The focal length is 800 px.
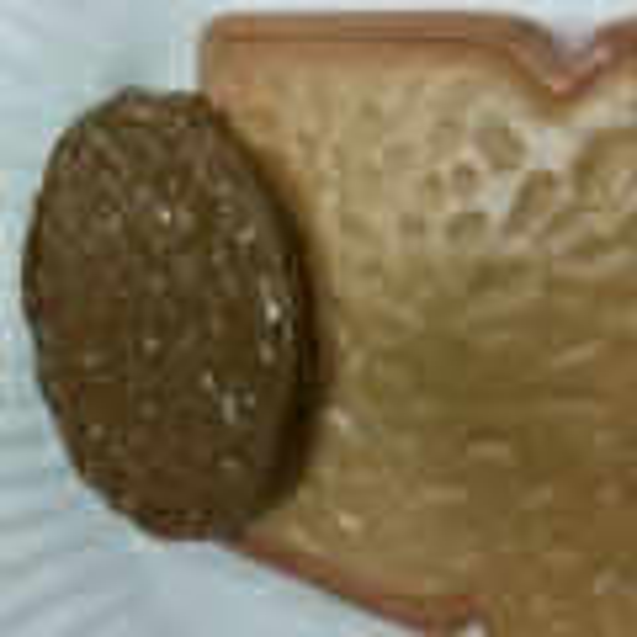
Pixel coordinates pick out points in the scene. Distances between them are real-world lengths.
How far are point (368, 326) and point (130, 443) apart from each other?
5.3 cm

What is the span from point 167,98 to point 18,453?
82 millimetres

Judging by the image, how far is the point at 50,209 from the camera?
0.144m

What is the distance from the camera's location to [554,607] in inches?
3.91

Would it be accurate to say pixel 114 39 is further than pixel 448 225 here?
Yes

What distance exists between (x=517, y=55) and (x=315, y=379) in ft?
0.162

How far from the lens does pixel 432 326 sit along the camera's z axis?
10.2cm

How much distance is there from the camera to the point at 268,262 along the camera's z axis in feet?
0.364

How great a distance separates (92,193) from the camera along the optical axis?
13.5cm

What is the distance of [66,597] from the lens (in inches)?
6.34

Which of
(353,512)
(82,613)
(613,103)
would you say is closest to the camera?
(613,103)

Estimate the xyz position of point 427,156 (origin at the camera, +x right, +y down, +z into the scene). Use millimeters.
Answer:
(10, -24, 101)

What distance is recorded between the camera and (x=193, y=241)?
120mm

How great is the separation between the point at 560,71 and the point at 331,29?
31mm

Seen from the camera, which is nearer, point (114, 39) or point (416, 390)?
point (416, 390)

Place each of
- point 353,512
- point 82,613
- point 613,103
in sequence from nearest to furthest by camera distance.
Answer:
point 613,103
point 353,512
point 82,613

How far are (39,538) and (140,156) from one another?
83 millimetres

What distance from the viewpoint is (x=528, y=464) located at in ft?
0.321

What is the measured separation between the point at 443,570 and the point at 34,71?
109 millimetres

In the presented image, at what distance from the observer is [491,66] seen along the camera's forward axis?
9.6cm

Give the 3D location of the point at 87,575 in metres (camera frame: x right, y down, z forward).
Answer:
(-0.051, 0.046, 0.161)

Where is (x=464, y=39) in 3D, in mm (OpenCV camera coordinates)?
(14, -36, 97)

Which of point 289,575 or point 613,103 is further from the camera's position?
point 289,575
